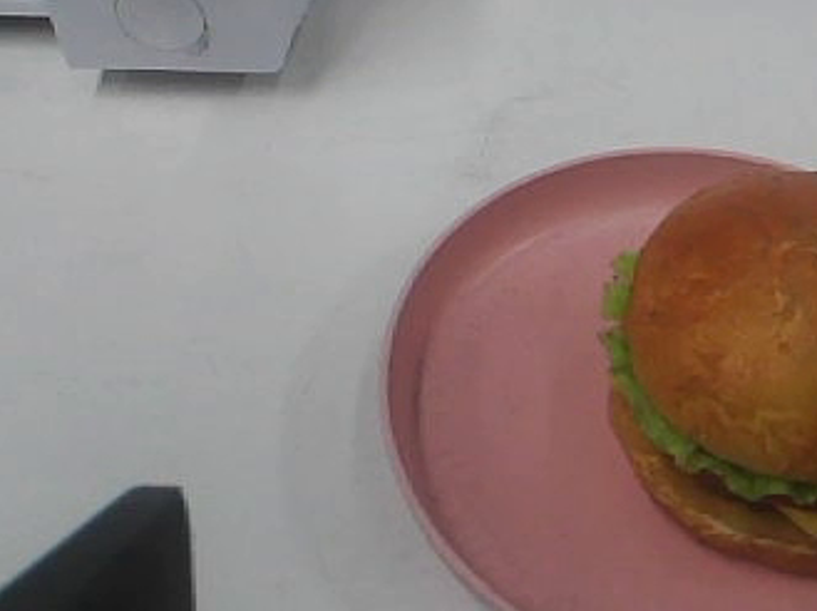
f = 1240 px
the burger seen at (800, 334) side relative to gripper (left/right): right
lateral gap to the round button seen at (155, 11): left: 15 cm
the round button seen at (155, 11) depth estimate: 51 cm
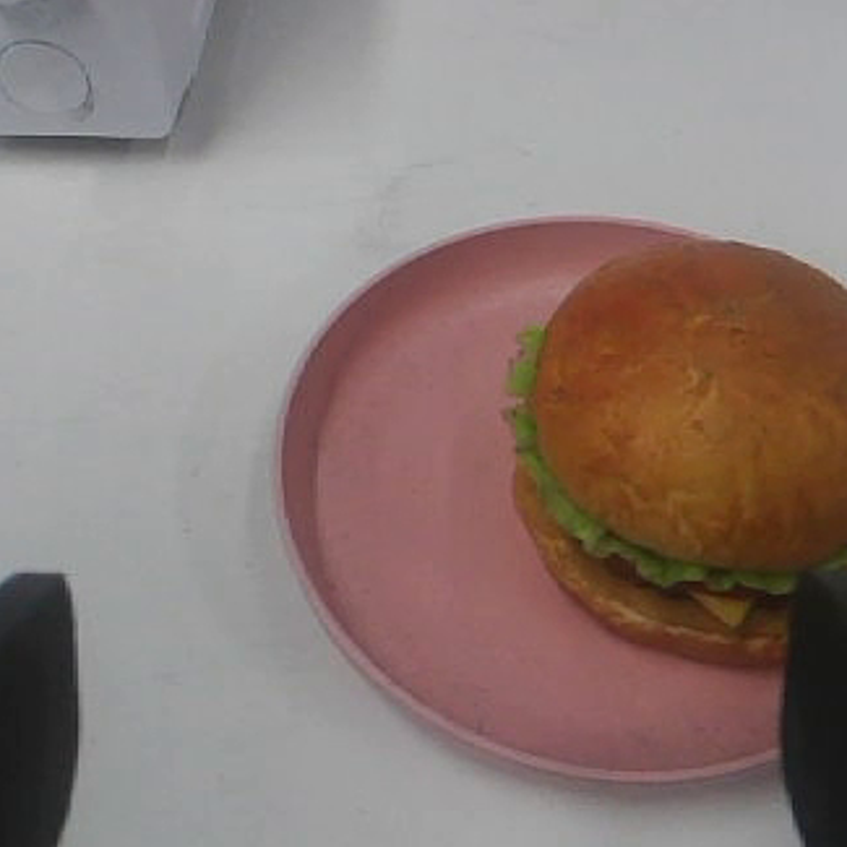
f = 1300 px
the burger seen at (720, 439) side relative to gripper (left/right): right
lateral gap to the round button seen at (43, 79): left: 14 cm
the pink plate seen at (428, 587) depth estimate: 40 cm
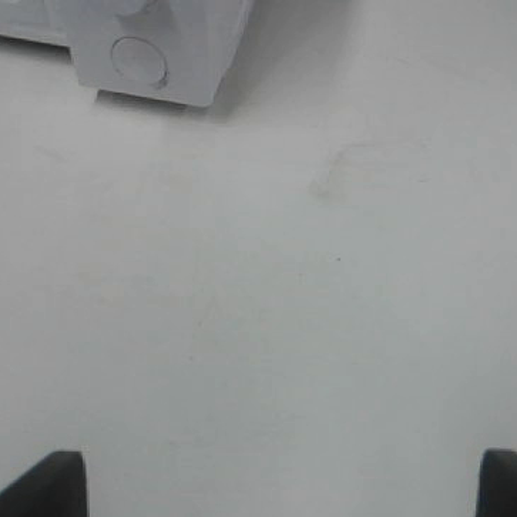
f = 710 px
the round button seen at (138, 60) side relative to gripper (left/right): left
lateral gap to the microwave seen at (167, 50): left: 6 cm
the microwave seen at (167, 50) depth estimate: 44 cm
